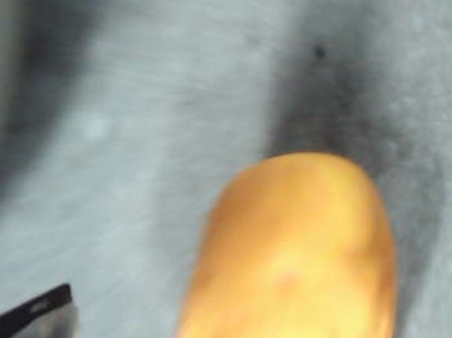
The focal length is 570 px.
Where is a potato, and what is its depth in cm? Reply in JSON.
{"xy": [285, 333], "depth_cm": 14.5}
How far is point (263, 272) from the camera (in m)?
0.150
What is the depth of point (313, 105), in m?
0.199
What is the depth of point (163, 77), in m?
0.210
